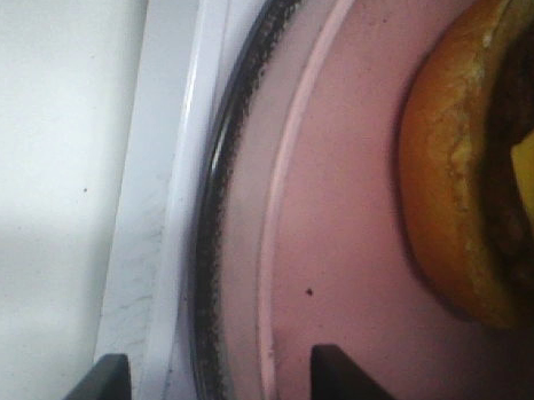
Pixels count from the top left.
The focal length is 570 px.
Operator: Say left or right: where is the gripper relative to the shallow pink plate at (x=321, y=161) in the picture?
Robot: left
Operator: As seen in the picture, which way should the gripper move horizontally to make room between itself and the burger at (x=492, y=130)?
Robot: left
